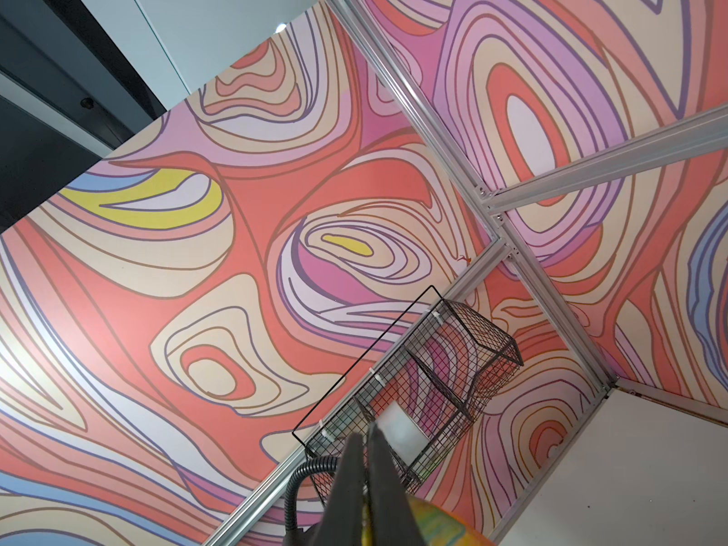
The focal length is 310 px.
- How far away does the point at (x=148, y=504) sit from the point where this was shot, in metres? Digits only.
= 0.505
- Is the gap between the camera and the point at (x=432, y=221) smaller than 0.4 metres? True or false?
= False.
